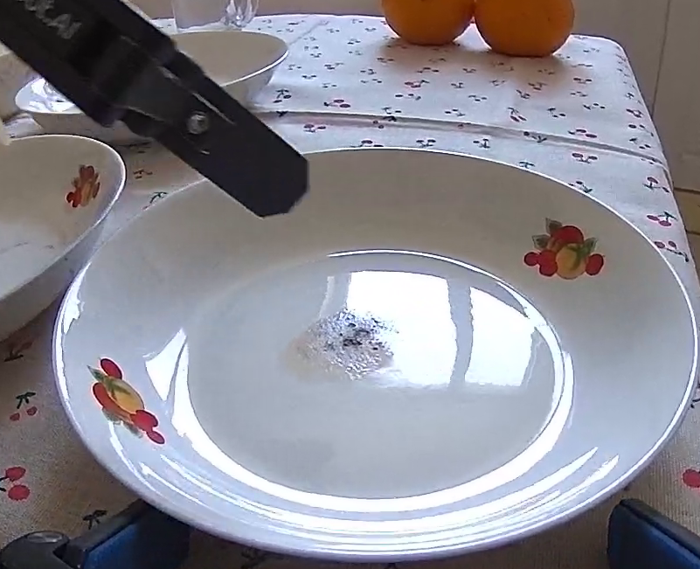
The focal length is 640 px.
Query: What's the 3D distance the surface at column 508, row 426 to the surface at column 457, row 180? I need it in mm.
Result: Approx. 111 millimeters
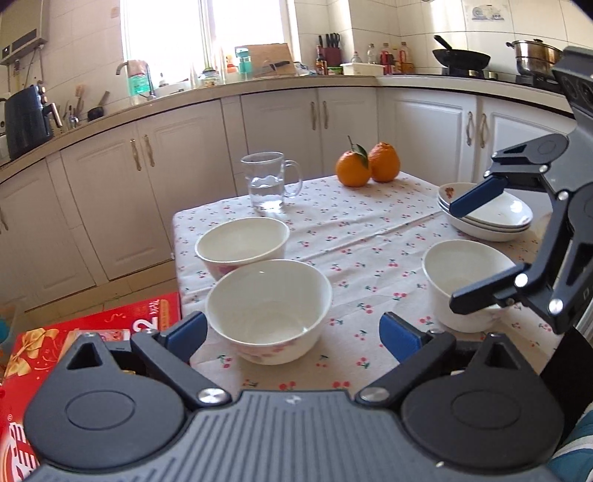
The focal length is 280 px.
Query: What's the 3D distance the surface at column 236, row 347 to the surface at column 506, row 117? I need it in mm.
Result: Approx. 1140 millimeters
